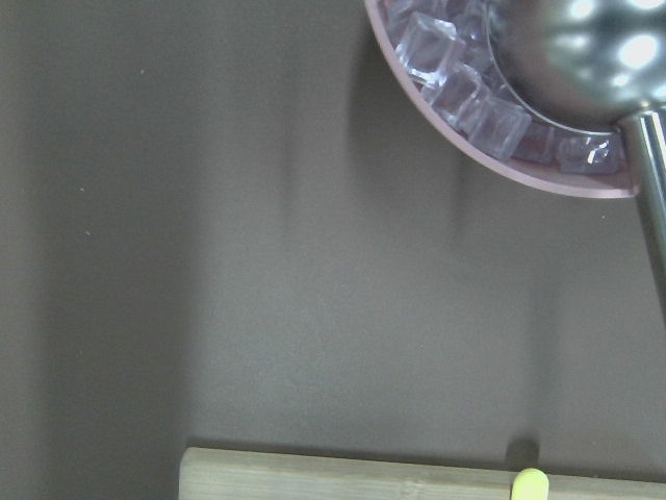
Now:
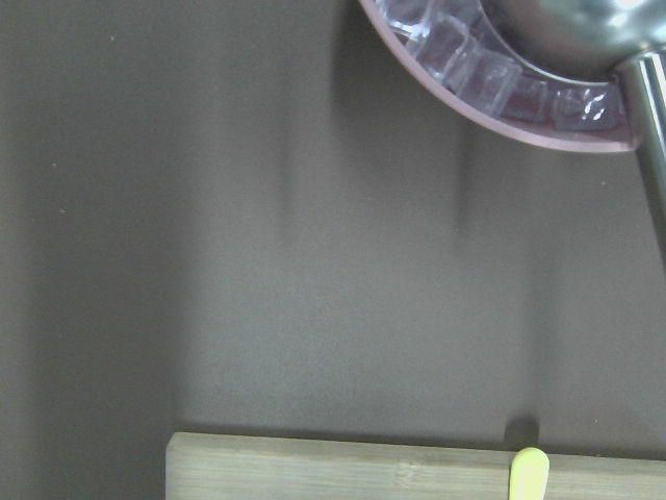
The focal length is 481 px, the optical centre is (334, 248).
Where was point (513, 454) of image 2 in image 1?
[514, 474]
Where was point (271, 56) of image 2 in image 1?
[291, 91]
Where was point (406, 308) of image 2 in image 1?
[414, 332]
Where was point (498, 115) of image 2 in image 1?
[509, 156]
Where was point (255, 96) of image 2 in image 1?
[275, 128]
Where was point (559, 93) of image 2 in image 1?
[564, 138]
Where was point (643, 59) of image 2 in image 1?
[644, 117]
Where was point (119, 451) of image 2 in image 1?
[133, 464]
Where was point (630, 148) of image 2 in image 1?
[630, 195]
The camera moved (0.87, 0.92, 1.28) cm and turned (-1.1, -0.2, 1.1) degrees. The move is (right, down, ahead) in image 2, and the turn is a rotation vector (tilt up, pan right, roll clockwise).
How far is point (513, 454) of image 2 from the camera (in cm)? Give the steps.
In image 1: (514, 474)
Lens distortion: small
Corrected for the turn = (514, 474) rotated by (1.1, 0.2, -1.1) degrees = (519, 460)
Parallax in x = 519 - 513 = 6 px, too small to triangulate
Estimated depth ≈ 30.1 cm
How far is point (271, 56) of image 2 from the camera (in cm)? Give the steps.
In image 1: (291, 91)
Lens distortion: small
Corrected for the turn = (291, 91) rotated by (1.1, 0.2, -1.1) degrees = (289, 82)
Parallax in y = 82 - 56 = 26 px
Pixels from centre = 82 - 248 = -166 px
Depth = (focal length × move down - pixels from centre × move ahead) / parallax = (481 × 0.92 - (-166) × 1.28) / 26 = (442.52 - (-212.48)) / 26 = 655 / 26 = 25.2 cm
